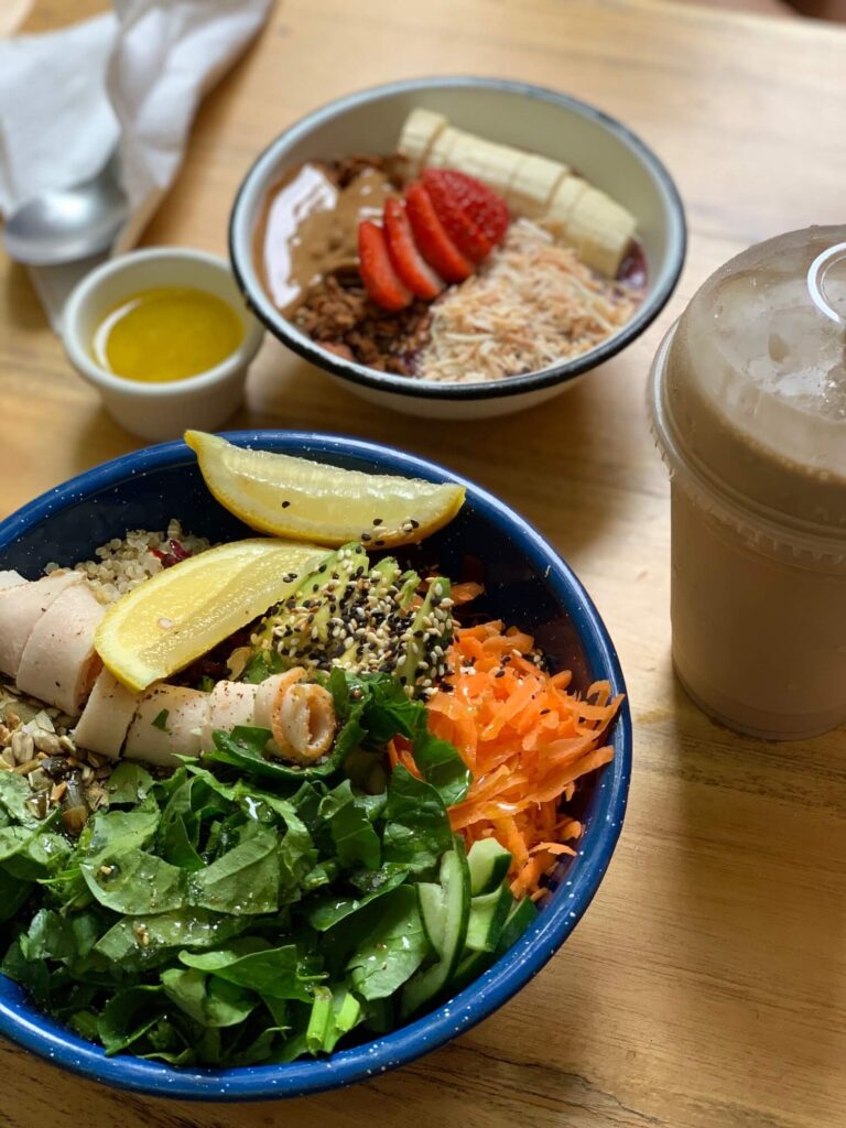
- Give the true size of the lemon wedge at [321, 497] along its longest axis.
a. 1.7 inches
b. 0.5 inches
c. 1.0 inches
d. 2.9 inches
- d.
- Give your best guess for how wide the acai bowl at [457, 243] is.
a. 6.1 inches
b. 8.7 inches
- a.
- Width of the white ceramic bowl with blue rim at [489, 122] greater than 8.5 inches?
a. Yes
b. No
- b.
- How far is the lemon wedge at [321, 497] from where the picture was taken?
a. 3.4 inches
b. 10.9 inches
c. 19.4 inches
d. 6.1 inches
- c.
